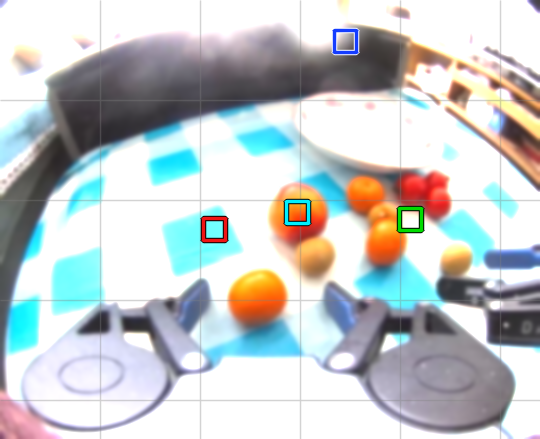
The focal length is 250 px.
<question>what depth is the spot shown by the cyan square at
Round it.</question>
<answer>Looks like 16 cm.</answer>
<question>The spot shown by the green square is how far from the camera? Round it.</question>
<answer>Approximately 20 cm.</answer>
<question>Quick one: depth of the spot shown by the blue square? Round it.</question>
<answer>Estimated at 30 cm.</answer>
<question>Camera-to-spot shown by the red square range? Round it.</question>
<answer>Its depth is about 19 cm.</answer>
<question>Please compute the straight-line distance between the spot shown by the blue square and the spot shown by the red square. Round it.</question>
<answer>It's about 35 cm.</answer>
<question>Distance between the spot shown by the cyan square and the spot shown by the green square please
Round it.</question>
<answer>Roughly 11 cm in a straight line.</answer>
